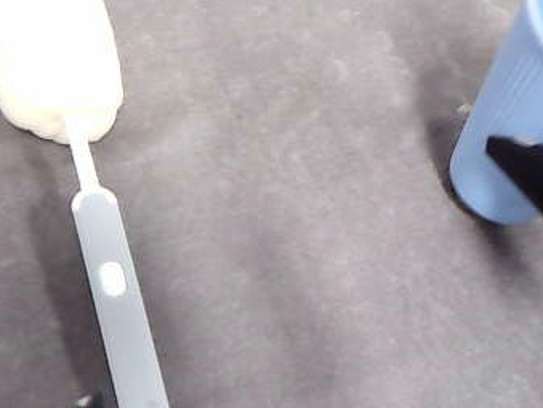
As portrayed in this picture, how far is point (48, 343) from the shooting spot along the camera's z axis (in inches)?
12.09

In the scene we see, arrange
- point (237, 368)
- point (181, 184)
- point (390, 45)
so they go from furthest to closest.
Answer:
point (390, 45) → point (181, 184) → point (237, 368)

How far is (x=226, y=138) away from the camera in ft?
1.24

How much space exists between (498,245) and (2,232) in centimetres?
24.2

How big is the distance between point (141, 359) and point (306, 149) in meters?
0.15

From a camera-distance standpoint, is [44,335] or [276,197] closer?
[44,335]

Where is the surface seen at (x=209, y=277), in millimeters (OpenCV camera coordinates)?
(-29, 34, 336)

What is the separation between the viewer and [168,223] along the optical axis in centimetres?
34.7

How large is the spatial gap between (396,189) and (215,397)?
0.488 feet

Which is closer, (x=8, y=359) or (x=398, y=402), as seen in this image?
(x=8, y=359)

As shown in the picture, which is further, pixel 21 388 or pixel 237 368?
pixel 237 368

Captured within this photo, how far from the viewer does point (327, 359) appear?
1.068 ft

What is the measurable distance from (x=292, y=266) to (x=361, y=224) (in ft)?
0.15

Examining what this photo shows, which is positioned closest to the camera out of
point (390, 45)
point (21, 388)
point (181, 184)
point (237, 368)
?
point (21, 388)

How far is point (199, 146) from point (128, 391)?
13.5 cm

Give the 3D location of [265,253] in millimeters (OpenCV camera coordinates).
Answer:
(-3, 24, 348)

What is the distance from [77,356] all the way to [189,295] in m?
0.05

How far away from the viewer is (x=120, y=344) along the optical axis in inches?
11.71

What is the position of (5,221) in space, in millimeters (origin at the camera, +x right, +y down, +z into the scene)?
(-116, 8, 332)

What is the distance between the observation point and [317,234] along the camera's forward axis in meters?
0.36

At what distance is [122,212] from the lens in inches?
13.62

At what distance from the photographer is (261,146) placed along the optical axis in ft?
1.25

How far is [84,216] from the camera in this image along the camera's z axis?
0.32 m
